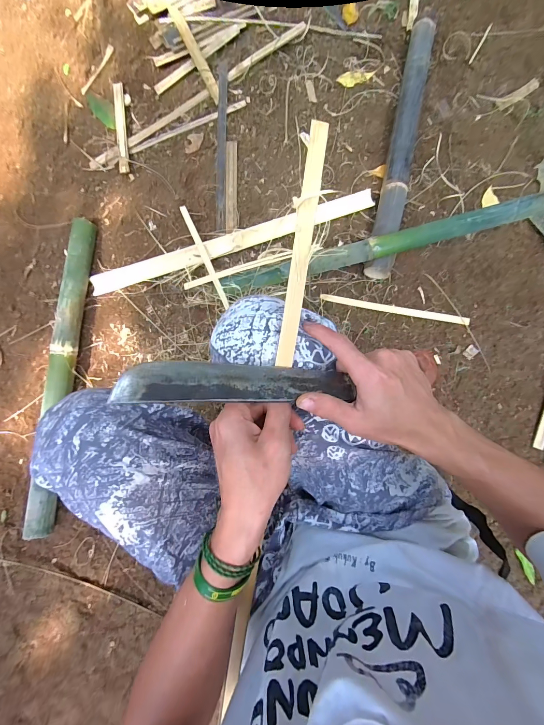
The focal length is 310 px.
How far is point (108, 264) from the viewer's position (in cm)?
82.0

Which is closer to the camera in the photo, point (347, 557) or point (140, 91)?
point (347, 557)

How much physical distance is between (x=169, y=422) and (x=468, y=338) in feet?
2.36

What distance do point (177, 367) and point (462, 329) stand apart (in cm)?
74.0

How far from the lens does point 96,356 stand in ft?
2.61

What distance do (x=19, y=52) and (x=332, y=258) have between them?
3.685ft

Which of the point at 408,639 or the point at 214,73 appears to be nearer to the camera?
the point at 408,639

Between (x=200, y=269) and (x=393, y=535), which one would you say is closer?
(x=393, y=535)

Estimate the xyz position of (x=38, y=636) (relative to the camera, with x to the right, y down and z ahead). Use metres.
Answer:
(-0.532, 0.623, 0.711)

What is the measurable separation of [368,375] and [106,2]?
1.20m

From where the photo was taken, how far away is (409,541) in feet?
1.22

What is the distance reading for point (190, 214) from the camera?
81.5 cm

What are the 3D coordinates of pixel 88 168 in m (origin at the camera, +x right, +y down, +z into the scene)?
(-0.495, -0.523, 0.842)

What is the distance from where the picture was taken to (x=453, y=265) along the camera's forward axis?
31.12 inches

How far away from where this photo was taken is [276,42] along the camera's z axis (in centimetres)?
80.6

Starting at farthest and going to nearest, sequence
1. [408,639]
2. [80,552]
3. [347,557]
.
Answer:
[80,552] → [347,557] → [408,639]

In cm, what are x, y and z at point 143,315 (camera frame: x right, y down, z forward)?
(-32.7, -11.9, 79.6)

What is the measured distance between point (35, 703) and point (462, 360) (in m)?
1.25

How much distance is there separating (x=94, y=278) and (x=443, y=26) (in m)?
1.21

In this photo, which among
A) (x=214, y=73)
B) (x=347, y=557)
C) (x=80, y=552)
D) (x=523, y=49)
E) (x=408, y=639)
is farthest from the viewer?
(x=523, y=49)

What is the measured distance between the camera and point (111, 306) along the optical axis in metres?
0.81

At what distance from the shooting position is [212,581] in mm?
261

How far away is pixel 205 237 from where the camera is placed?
2.694ft
